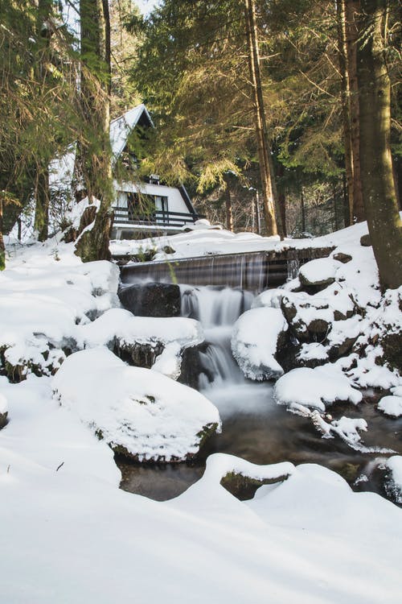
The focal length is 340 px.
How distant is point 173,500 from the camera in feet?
9.55

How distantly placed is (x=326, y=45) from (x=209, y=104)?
414 cm

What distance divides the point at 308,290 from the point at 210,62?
867 centimetres

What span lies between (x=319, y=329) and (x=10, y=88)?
6369mm

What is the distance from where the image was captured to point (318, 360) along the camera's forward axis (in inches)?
268

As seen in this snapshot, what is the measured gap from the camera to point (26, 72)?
327 cm

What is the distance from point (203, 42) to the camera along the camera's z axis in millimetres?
11211

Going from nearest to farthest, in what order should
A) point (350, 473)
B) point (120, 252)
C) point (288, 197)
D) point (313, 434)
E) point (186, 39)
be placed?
point (350, 473)
point (313, 434)
point (186, 39)
point (120, 252)
point (288, 197)

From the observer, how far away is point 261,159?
11.9 meters

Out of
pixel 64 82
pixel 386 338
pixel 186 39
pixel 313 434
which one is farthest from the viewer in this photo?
pixel 186 39

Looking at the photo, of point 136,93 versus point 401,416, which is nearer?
point 401,416

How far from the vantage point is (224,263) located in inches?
389

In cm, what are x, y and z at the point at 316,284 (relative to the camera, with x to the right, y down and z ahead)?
(264, -40, 782)

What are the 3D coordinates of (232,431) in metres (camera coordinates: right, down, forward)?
(0.48, 1.93, 5.13)

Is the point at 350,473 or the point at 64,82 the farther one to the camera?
the point at 350,473

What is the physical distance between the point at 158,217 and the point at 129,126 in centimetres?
2140

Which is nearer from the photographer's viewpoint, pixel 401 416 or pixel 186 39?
pixel 401 416

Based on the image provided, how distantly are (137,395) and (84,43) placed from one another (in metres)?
3.74

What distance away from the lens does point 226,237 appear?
53.2 feet

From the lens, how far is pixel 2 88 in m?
3.02

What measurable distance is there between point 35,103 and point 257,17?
11322mm

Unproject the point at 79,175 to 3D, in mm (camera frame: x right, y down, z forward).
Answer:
(-1435, -1492, 4059)

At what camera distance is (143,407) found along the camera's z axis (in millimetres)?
4051
